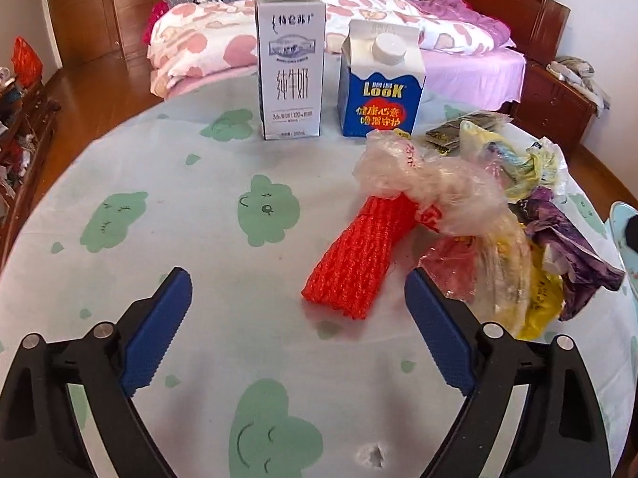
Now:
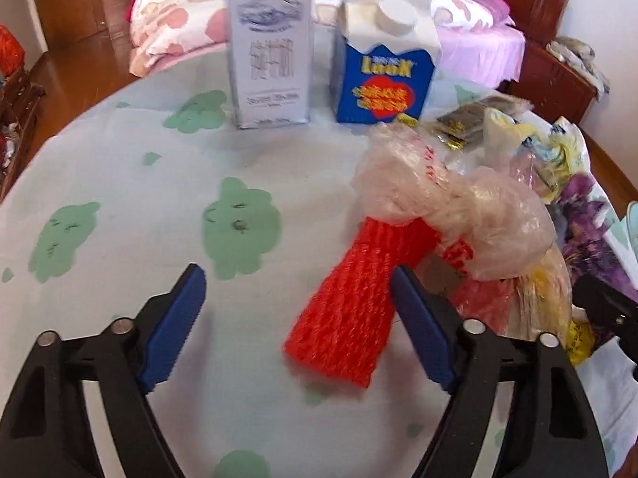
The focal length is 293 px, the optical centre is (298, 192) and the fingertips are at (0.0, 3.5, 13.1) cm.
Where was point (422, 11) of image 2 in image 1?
[411, 43]
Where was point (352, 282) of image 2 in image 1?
[354, 238]
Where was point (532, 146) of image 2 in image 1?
[500, 151]
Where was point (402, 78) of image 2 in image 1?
[394, 98]
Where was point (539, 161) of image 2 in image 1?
[507, 161]
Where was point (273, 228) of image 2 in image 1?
[293, 211]
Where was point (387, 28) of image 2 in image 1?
[382, 59]
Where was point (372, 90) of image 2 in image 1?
[372, 109]
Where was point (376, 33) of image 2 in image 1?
[373, 63]
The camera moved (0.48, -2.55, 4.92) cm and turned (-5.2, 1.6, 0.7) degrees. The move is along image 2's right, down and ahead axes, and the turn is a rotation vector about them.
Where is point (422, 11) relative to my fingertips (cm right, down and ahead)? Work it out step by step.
Match in image 1: (411, 43)
Lens distortion: too large to triangulate
Depth ≈ 17.3 cm
Right of the camera ≈ 9.2 cm
Down from the camera ≈ -13.6 cm
Offset = (right, down, depth) − fingertips = (9.2, -13.6, 17.3) − (0.0, 3.5, 13.1) = (9.2, -17.1, 4.2) cm
Would closing now pinch that exact spot? no
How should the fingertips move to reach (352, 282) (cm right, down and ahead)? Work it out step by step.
Match in image 1: (354, 238)
Lens distortion: small
With the camera's turn undone = (354, 238) rotated by (5.2, -1.6, -0.7) degrees = (345, 210)
Parallax in y = 210 − 282 = -72 px
Pixels from centre = 210 − 192 = 18 px
Depth = (focal length × move down − pixels from centre × move ahead) / parallax = (293 × (-2.55) − 18 × 4.92) / (-72) = (-747.15 − 88.56) / (-72) = -835.71 / (-72) = 11.6 cm
Right of the camera ≈ 2.2 cm
Down from the camera ≈ 3.7 cm
Offset = (right, down, depth) − fingertips = (2.2, 3.7, 11.6) − (0.0, 3.5, 13.1) = (2.2, 0.2, -1.5) cm
Would closing now pinch that exact spot? maybe
